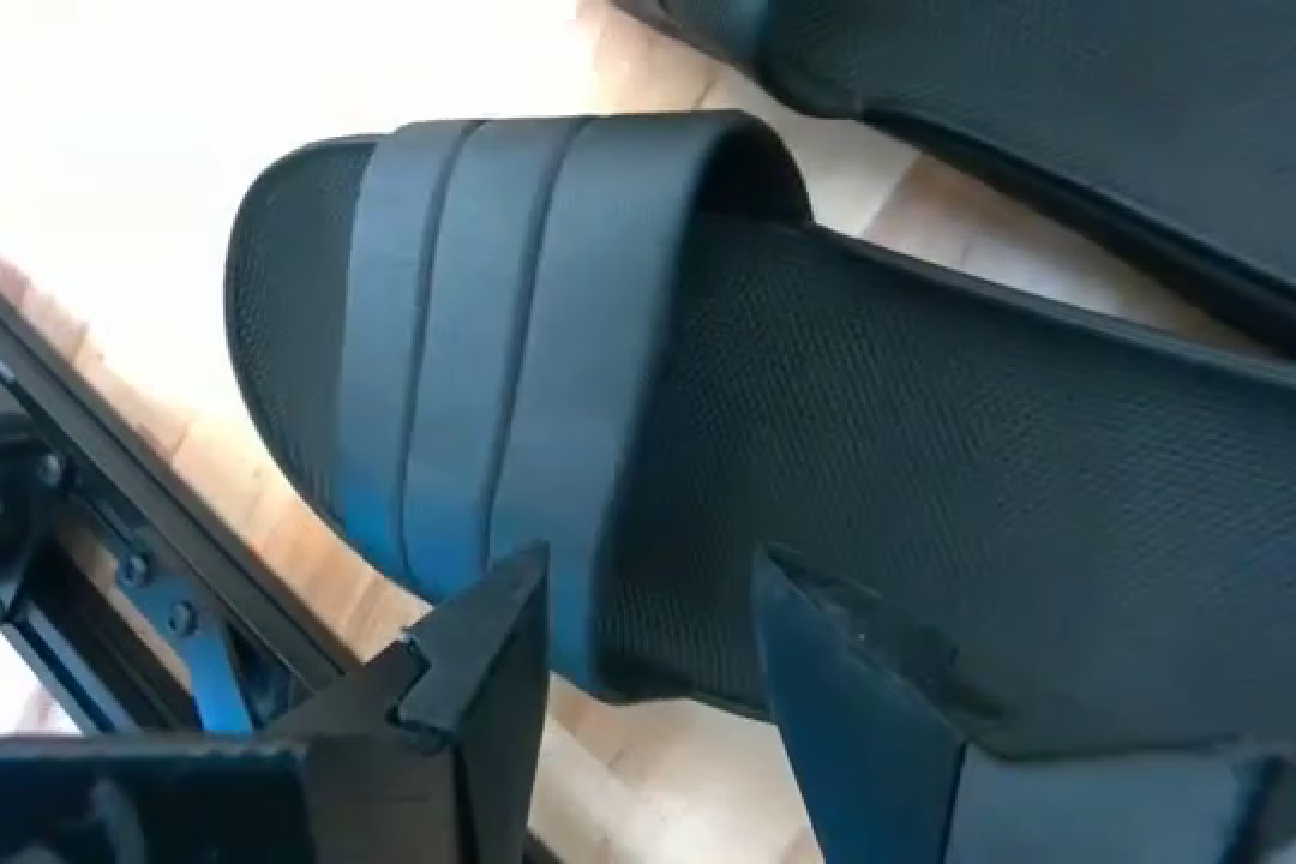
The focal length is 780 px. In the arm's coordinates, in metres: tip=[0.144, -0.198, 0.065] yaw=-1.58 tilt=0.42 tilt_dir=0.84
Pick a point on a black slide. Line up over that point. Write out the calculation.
Black slide: at (1143, 111)
Going straight down, the gripper lands at: (690, 538)
Gap right in the image ≈ 0.067 m
Gap up in the image ≈ 0.068 m
Image right, in the arm's axes = (cos(yaw), sin(yaw)) = (cos(-1.58), sin(-1.58)) = (-0.009, -1.000)
Image up, in the arm's axes = (-sin(yaw), cos(yaw)) = (1.000, -0.009)
Move = gap right × image right + gap up × image up = 0.067 × (-0.009, -1.000) + 0.068 × (1.000, -0.009) = (0.067, -0.068) m
Goal = tip + move = (0.144, -0.198) + (0.067, -0.068) = (0.211, -0.266) m
Distance to move = √(0.067² + (-0.068)²) = 0.095 m
Already lined up (within 0.02 m)? 0.095 ≥ 0.02, so no
